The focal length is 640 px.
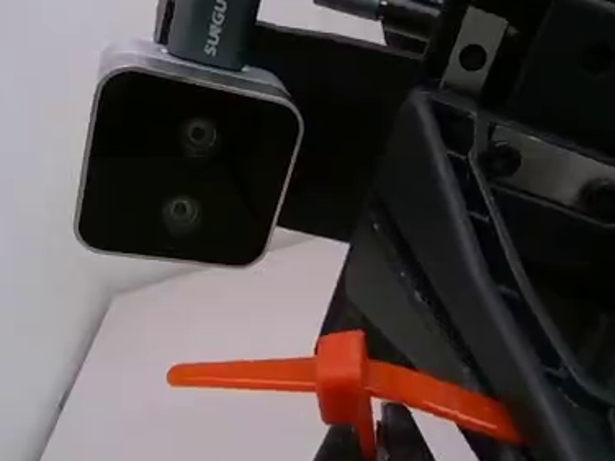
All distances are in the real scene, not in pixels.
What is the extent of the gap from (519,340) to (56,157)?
950 millimetres

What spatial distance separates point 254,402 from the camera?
687mm

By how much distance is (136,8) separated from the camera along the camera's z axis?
0.863 metres

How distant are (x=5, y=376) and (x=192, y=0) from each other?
70.6 cm

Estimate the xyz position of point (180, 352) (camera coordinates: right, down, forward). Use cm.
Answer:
(-15.7, 15.3, 82.5)

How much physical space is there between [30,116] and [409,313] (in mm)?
917

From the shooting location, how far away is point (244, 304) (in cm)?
88.6

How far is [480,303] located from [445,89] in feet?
0.213

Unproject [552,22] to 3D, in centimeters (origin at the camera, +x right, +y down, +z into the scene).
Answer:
(4.8, -4.1, 12.1)

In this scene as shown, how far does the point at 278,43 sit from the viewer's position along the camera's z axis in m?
0.140

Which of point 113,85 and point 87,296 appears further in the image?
point 87,296

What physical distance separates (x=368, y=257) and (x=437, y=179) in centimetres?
2.8

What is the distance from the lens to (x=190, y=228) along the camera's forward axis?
0.455 feet

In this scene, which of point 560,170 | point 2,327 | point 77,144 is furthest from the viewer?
point 77,144

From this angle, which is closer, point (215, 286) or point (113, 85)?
point (113, 85)

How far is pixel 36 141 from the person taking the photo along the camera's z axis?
0.930 meters

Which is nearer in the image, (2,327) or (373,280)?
(373,280)

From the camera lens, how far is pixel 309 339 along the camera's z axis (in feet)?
2.497

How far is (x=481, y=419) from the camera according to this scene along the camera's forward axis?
2.99 inches

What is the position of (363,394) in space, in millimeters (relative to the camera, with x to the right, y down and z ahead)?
(7, 20, 77)

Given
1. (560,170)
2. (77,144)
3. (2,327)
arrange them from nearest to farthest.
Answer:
(560,170)
(2,327)
(77,144)

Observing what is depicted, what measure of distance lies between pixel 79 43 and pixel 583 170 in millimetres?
875

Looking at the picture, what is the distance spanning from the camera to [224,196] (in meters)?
0.137
